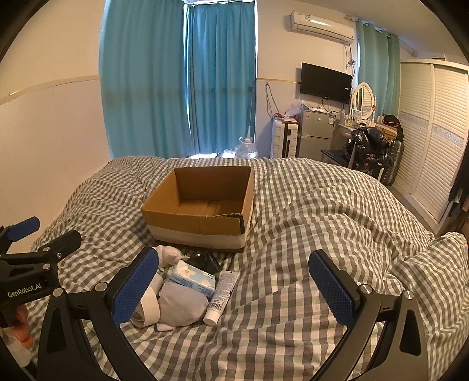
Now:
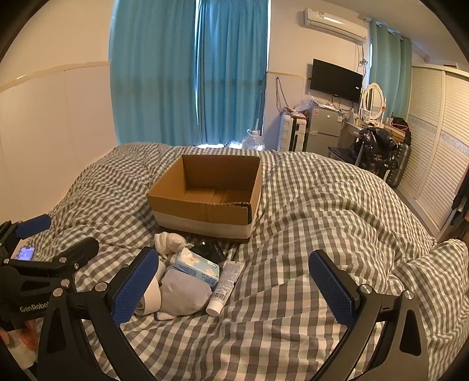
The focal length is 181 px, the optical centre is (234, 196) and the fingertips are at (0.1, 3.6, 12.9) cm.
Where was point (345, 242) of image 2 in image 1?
[338, 246]
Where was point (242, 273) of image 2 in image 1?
[237, 283]
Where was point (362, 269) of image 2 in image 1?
[356, 272]
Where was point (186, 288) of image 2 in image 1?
[182, 299]
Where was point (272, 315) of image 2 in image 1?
[267, 323]
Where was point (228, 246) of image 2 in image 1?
[223, 257]
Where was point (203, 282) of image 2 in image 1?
[200, 293]
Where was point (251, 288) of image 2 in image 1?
[246, 297]
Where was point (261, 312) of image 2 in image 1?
[255, 320]
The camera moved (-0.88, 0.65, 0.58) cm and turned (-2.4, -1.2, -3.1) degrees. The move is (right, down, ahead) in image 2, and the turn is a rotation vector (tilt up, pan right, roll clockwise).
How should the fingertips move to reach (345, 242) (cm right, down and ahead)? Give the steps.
Match in image 1: (338, 246)
Lens distortion: too large to triangulate
Depth ≈ 23.8 cm
Right of the camera ≈ 17.2 cm
Down from the camera ≈ 7.1 cm
Offset = (right, down, depth) - fingertips = (17.2, 7.1, 23.8) - (0.1, 3.6, 12.9) = (17.1, 3.5, 10.9) cm
Between the fingers? no
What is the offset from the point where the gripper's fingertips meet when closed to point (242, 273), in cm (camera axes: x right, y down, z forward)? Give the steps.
Match in image 1: (237, 283)
Lens distortion: small
Without the rotation = (237, 283) rotated by (2.4, 1.2, 3.1) degrees = (236, 274)
Shift in x = 236 - 242 = -6 px, too small to triangulate
Depth ≈ 26.9 cm
Right of the camera ≈ 1.2 cm
Down from the camera ≈ 12.3 cm
Offset = (right, down, depth) - fingertips = (1.2, 12.3, 26.9) - (0.1, 3.6, 12.9) = (1.1, 8.7, 14.0) cm
Between the fingers? no
